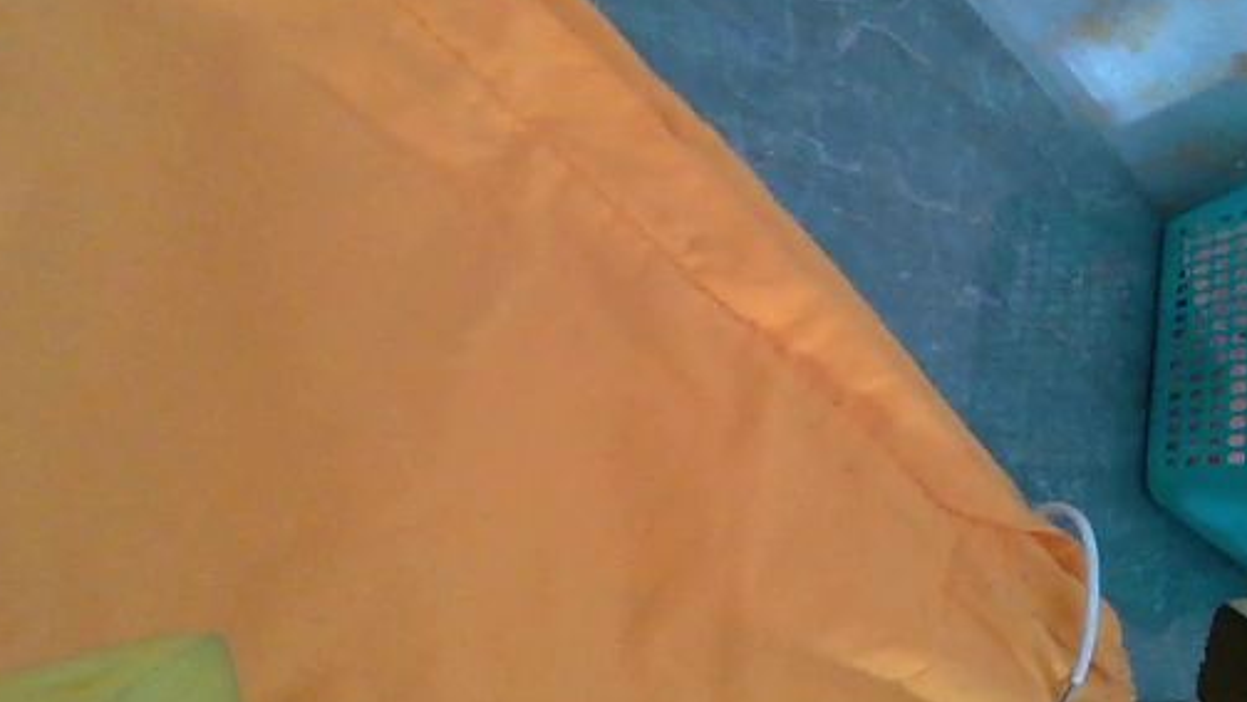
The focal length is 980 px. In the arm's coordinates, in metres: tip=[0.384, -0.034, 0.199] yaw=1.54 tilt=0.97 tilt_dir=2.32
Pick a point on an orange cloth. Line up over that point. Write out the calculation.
Orange cloth: pixel (370, 341)
Going straight down, the gripper lands at: (171, 550)
Offset right in the image ≈ 0.044 m
Offset up in the image ≈ 0.048 m
Image right, in the arm's axes = (cos(yaw), sin(yaw)) = (cos(1.54), sin(1.54)) = (0.031, 1.000)
Image up, in the arm's axes = (-sin(yaw), cos(yaw)) = (-1.000, 0.031)
Move = offset right · image right + offset up · image up = 0.044 · (0.031, 1.000) + 0.048 · (-1.000, 0.031) = (-0.047, 0.045) m
New position = tip + move = (0.384, -0.034) + (-0.047, 0.045) = (0.337, 0.011) m
Distance to move = √((-0.047)² + 0.045²) = 0.065 m
Already lined up (within 0.02 m)? 0.065 ≥ 0.02, so no
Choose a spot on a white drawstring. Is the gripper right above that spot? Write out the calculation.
White drawstring: pixel (1057, 512)
Going straight down, the gripper lands at: (171, 550)
Offset right in the image ≈ 0.357 m
Offset up in the image ≈ -0.007 m, ignoring height (the point only appears above the landing spot because of the viewpoint)
Image right, in the arm's axes = (cos(yaw), sin(yaw)) = (cos(1.54), sin(1.54)) = (0.031, 1.000)
Image up, in the arm's axes = (-sin(yaw), cos(yaw)) = (-1.000, 0.031)
Move = offset right · image right + offset up · image up = 0.357 · (0.031, 1.000) + (-0.007) · (-1.000, 0.031) = (0.018, 0.357) m
New position = tip + move = (0.384, -0.034) + (0.018, 0.357) = (0.402, 0.323) m
Distance to move = √(0.018² + 0.357²) = 0.357 m
Lined up (within 0.02 m)? 0.357 ≥ 0.02, so no
